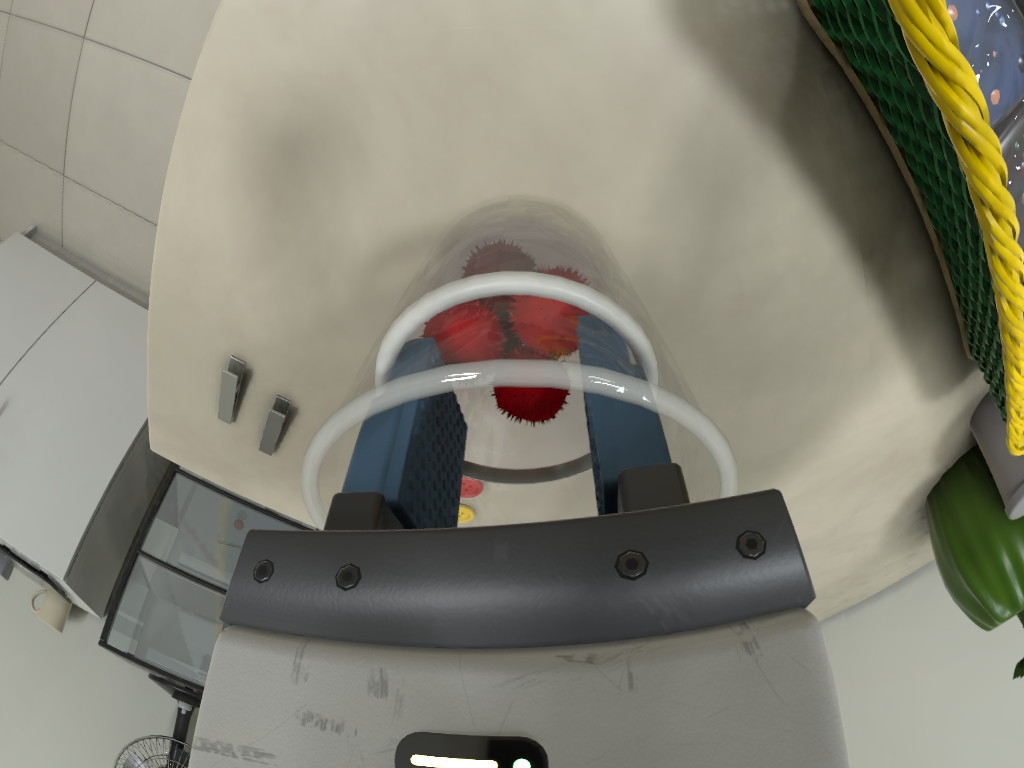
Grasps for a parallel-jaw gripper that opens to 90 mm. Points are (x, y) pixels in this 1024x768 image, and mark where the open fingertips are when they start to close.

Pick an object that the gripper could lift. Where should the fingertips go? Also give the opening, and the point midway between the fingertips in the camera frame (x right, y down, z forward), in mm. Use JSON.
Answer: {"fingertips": [[249, 416], [297, 439]], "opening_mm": 31, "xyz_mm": [-134, 25, 232]}

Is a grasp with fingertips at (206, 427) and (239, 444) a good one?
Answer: No

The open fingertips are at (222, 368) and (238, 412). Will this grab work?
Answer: No

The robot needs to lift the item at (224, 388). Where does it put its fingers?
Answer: [[206, 379], [255, 405]]

